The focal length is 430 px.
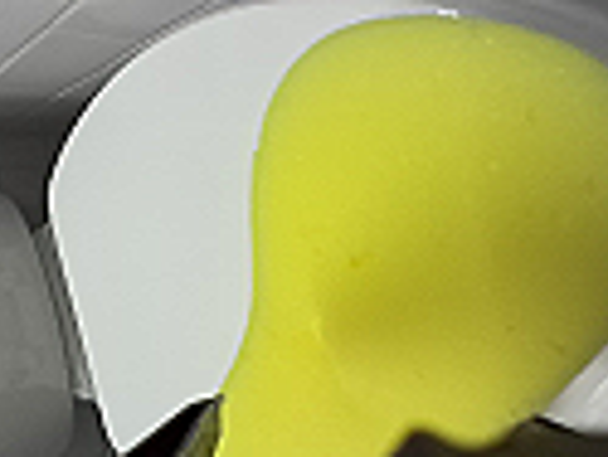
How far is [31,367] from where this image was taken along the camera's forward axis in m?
0.38

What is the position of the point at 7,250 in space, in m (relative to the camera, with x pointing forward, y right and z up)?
(0.386, -0.280, -0.021)

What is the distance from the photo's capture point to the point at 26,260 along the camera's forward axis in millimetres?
395

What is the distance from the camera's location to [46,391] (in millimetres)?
386

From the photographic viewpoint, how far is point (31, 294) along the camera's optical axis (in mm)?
392

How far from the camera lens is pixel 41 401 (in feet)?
1.25

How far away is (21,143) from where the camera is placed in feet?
1.94

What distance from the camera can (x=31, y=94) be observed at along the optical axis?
1.447 feet

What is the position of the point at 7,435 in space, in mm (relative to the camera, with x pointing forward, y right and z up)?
(361, -263, -184)

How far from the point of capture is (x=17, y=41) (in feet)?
1.10

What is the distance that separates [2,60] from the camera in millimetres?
360
